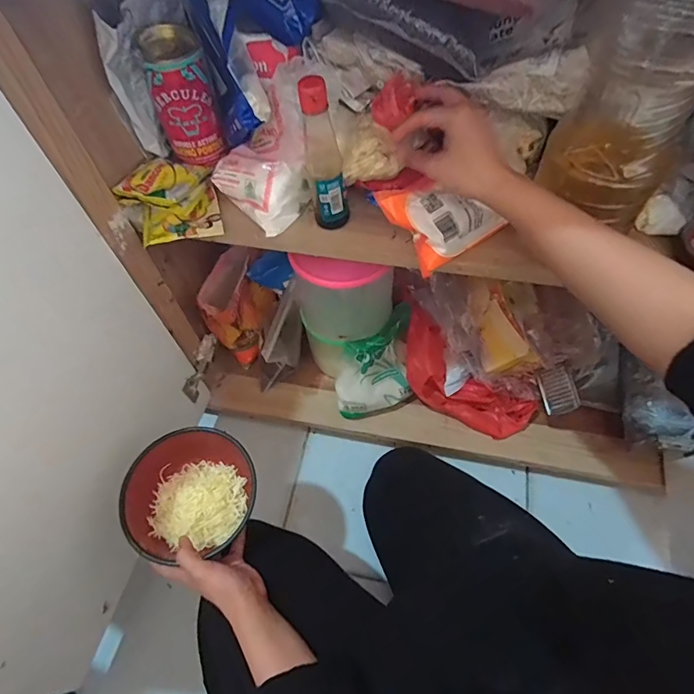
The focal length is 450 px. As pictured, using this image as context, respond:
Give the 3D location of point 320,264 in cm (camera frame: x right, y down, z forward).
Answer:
(-3.5, -11.0, 60.1)

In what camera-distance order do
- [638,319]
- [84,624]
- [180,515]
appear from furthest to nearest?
[84,624] > [180,515] > [638,319]

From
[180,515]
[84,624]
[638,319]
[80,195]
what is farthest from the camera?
[84,624]

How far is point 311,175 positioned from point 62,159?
236 millimetres

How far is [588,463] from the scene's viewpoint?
2.443 feet

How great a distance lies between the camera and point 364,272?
1.979 ft

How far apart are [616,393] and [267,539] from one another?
0.61 metres

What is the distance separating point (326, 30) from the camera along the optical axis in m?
0.46

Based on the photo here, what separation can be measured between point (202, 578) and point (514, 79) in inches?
22.01

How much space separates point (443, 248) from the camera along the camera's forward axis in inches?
18.72

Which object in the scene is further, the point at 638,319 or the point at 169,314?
the point at 169,314

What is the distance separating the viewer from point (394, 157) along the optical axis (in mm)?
472

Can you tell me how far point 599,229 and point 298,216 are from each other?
0.32 m

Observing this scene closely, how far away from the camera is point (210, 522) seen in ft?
1.72

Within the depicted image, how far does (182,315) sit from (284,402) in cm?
24.3

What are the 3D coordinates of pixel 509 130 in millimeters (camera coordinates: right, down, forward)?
(175, -233, 485)

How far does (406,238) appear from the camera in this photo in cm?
51.2

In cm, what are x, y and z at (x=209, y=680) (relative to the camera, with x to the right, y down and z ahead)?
(-15.7, 38.1, 51.6)

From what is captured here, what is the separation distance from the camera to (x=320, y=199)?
0.49m

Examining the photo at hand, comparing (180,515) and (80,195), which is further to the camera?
(180,515)

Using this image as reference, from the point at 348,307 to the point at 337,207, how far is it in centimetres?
19.2

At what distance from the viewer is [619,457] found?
72.6 centimetres
